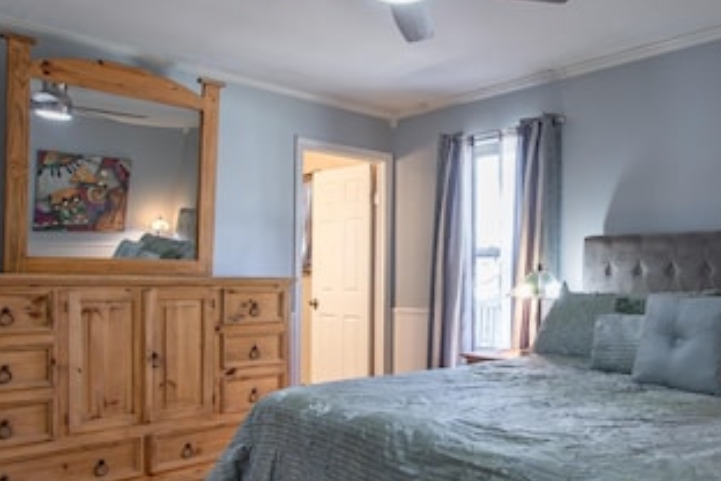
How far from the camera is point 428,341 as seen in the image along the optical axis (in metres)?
4.80

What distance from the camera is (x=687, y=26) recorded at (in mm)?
3220

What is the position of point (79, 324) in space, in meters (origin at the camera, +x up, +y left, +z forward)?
(-0.43, 1.33, 3.43)

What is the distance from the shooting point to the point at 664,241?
325 cm

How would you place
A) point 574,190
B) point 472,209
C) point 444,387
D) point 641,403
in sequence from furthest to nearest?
point 472,209
point 574,190
point 444,387
point 641,403

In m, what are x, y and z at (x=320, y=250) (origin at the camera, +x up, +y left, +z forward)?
(-0.11, 0.31, 5.94)

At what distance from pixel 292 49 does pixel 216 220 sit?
1.19m

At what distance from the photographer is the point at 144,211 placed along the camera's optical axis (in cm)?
400

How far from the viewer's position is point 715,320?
7.05 feet

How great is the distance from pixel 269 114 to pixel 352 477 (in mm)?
3379

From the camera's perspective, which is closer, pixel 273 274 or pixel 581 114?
pixel 581 114

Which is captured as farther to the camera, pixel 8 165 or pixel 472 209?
pixel 472 209

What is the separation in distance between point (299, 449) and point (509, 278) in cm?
265

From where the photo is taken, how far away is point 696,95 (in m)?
3.30

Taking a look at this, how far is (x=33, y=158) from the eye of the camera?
3711mm

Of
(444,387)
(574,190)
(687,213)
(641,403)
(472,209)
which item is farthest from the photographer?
(472,209)

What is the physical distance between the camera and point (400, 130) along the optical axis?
5.27 metres

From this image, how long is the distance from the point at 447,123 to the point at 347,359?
211 cm

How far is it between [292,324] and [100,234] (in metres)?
1.23

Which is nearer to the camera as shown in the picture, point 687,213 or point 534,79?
point 687,213

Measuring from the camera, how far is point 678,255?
10.4ft

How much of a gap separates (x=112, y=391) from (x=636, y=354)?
261cm

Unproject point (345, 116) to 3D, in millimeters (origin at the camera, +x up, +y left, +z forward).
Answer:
(924, 68, 5077)
